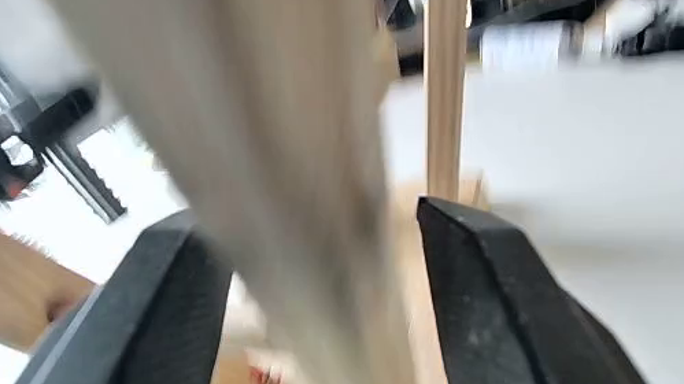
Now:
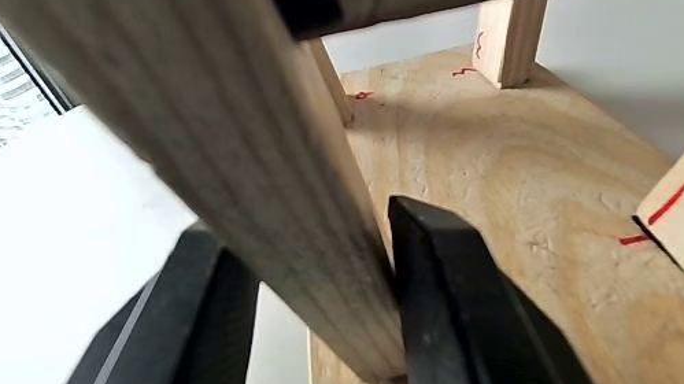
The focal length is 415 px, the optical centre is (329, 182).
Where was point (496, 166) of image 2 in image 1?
hidden
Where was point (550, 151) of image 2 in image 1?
hidden
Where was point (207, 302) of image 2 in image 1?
on the gripper
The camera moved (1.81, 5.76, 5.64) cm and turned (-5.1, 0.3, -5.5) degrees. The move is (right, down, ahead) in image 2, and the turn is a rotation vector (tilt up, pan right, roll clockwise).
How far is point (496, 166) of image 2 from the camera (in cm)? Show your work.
In image 1: hidden, so can't triangulate
Estimated depth ≈ 18.4 cm
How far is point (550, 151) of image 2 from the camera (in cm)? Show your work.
In image 1: hidden, so can't triangulate
Estimated depth ≈ 18.4 cm
